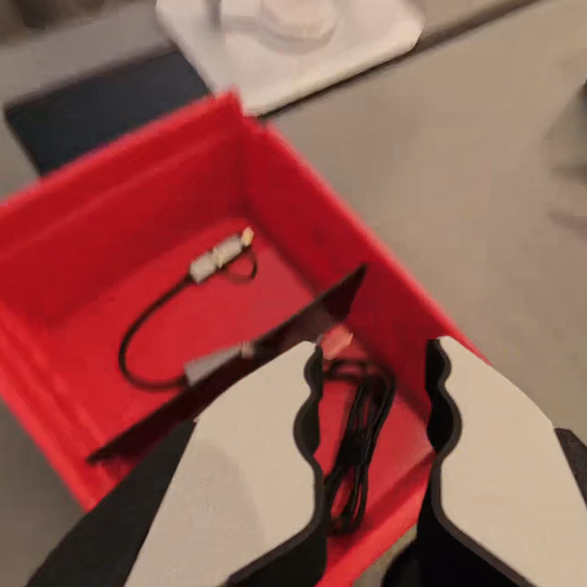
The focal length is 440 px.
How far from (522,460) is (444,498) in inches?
0.75

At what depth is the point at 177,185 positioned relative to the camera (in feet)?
1.159

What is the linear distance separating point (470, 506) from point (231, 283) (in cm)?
32.9

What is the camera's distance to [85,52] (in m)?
0.492

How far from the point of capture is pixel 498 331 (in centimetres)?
35.2

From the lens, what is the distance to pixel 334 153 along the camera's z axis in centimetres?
43.7

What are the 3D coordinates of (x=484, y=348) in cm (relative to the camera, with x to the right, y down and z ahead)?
(16.3, 4.6, 34.7)

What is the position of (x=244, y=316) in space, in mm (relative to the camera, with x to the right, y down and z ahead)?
(-35, 22, 370)

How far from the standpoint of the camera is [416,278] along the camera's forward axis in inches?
14.91

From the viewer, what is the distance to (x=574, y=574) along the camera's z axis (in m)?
0.051

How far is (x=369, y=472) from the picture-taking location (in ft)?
1.015

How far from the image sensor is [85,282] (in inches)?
14.32

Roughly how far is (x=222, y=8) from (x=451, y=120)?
24.6 centimetres

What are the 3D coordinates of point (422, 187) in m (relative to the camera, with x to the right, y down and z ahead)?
(0.124, -0.095, 0.418)

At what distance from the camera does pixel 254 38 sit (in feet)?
1.613
